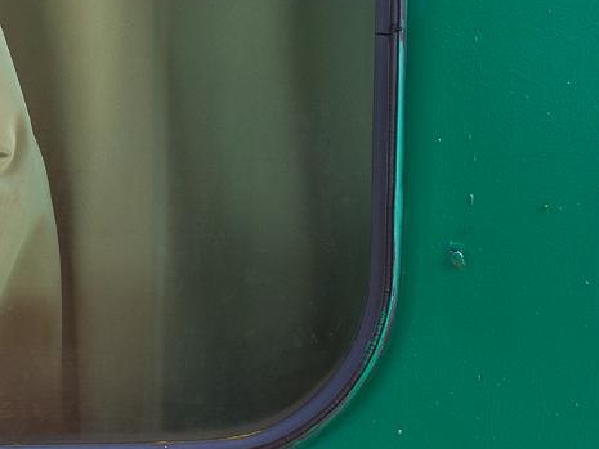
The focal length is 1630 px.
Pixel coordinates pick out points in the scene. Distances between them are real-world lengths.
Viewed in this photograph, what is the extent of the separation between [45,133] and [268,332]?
25 centimetres

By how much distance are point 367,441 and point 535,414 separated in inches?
5.4

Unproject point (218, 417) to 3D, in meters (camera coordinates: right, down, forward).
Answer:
(-0.07, 0.16, 1.32)

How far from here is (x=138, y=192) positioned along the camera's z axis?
1.37 m

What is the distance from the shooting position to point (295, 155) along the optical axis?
4.48ft

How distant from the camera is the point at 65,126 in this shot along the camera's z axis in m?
1.36

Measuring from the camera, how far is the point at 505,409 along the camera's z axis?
1.30 metres

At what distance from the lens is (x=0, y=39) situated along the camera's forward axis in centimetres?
133

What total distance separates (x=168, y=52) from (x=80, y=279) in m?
0.21

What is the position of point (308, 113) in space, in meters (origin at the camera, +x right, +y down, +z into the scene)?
(0.01, -0.09, 1.36)

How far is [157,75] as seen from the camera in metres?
1.37

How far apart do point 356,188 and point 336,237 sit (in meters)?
0.05

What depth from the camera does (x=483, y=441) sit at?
50.9 inches

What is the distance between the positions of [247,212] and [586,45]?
0.31 m

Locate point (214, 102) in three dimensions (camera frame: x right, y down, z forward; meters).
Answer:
(-0.07, -0.10, 1.38)

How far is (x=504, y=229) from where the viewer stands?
4.20 feet

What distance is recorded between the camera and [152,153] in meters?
1.37

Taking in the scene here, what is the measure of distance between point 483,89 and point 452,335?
193mm
